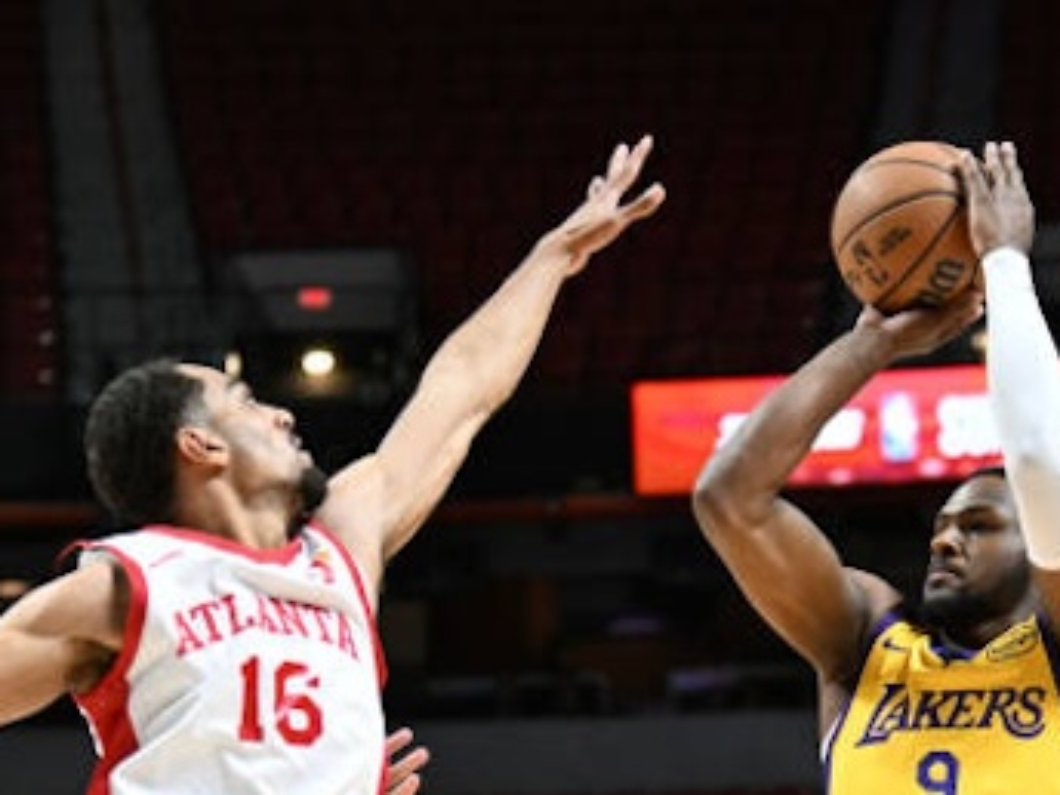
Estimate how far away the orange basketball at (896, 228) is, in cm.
593.8
